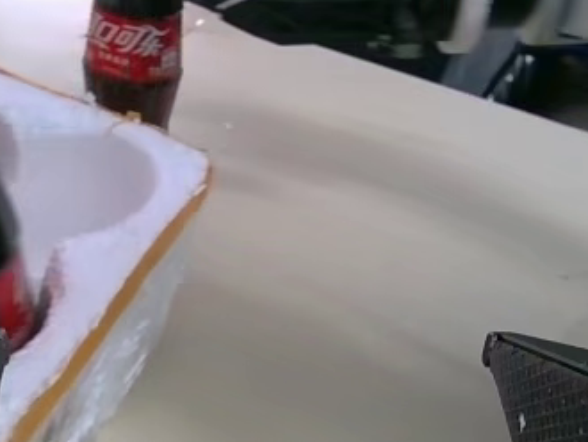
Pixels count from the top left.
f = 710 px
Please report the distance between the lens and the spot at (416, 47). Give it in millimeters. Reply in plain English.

It's 350 mm away.

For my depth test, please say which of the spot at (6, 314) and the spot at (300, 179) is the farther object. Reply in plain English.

The spot at (300, 179), by depth.

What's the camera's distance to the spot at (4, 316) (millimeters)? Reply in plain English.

191 mm, roughly.

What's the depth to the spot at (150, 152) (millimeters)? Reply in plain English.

Around 276 mm.

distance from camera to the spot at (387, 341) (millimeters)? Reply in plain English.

365 mm.

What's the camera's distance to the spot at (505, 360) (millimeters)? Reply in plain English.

Roughly 103 mm.

